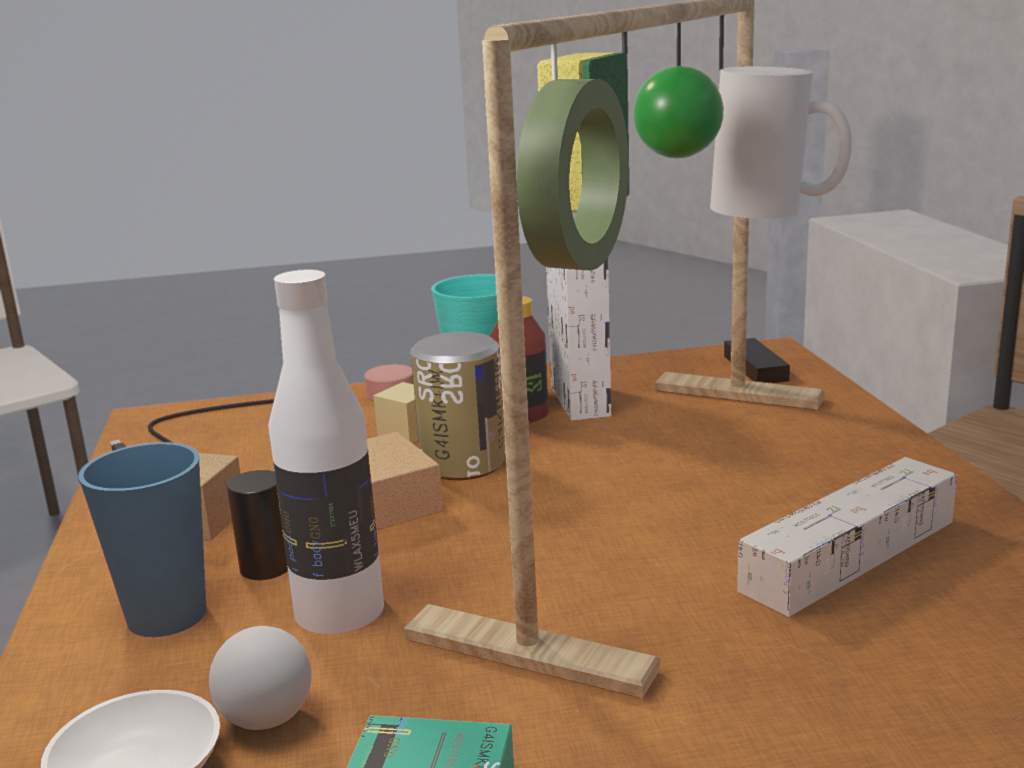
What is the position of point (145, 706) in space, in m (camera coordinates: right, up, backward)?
(-0.208, -0.183, -0.623)

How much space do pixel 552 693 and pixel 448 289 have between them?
1.794 feet

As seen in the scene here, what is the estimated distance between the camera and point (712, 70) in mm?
4760

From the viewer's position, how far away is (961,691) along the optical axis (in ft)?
2.045

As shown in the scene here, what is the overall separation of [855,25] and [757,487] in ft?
12.287

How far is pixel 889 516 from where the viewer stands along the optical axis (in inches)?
29.54

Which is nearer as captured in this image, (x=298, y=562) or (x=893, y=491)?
(x=298, y=562)

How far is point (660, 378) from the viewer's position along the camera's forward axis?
1.095 m

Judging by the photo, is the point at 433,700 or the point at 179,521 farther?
the point at 179,521

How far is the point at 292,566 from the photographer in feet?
2.317

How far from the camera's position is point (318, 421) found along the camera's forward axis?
0.664m

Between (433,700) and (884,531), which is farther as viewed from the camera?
(884,531)

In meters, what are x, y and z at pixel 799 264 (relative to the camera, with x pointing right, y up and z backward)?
(0.946, 0.393, -3.605)

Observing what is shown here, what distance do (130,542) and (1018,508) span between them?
636mm

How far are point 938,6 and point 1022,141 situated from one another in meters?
0.571

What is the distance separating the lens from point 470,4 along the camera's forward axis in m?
5.983

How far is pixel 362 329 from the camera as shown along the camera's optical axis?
4281 mm
